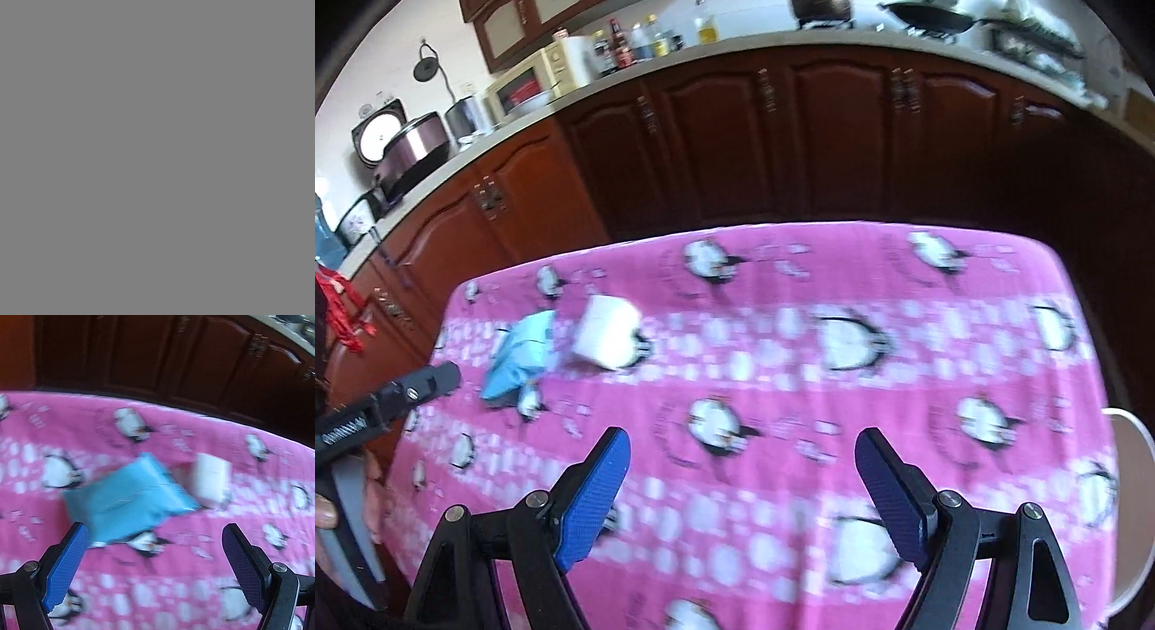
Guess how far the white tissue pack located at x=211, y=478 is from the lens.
I'd estimate 24.0 cm.
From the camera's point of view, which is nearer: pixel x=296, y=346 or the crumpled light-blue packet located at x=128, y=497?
Should be the crumpled light-blue packet located at x=128, y=497.
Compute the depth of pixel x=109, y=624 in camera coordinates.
The camera is 14.7 cm from pixel x=109, y=624.
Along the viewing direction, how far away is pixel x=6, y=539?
Pixel x=6, y=539 sits about 16.4 cm away.
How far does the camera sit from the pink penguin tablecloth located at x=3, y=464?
The depth is 20.1 cm.
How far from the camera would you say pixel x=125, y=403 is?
It's 25.5 cm away.
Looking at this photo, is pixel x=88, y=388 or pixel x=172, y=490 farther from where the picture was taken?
Probably pixel x=88, y=388.
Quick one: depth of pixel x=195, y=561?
Approximately 20.6 cm.
